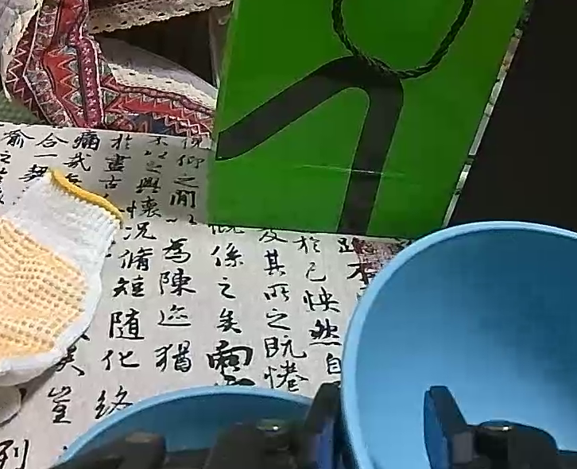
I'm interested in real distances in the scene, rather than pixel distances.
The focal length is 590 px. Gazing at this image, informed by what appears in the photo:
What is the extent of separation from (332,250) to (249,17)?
16.9 centimetres

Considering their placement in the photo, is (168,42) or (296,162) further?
(168,42)

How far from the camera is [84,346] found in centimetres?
31.1

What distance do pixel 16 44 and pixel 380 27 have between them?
549mm

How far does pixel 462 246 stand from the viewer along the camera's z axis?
190 millimetres

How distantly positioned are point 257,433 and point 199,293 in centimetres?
26.5

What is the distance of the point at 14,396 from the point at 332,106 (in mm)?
251

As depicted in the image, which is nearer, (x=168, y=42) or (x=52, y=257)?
(x=52, y=257)

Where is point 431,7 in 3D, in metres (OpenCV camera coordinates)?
(0.081, -0.135, 0.327)

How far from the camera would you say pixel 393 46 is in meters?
0.34

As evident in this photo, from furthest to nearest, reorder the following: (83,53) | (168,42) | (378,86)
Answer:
(168,42)
(83,53)
(378,86)

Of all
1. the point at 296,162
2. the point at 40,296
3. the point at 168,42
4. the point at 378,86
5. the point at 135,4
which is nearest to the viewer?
the point at 40,296

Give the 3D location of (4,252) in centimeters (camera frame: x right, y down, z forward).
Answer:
(-17.5, 1.0, 33.5)

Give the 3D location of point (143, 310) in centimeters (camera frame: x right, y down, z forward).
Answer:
(-8.6, 4.3, 34.1)

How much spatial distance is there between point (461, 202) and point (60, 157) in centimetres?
31.1

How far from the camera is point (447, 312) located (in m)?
0.20

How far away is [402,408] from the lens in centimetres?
18.6

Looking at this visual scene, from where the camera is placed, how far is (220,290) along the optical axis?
0.36 metres

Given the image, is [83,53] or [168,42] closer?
[83,53]

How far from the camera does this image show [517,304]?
202 millimetres

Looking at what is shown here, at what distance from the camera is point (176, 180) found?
45.2 cm

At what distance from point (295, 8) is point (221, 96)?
0.07 meters

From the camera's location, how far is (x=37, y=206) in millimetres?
357
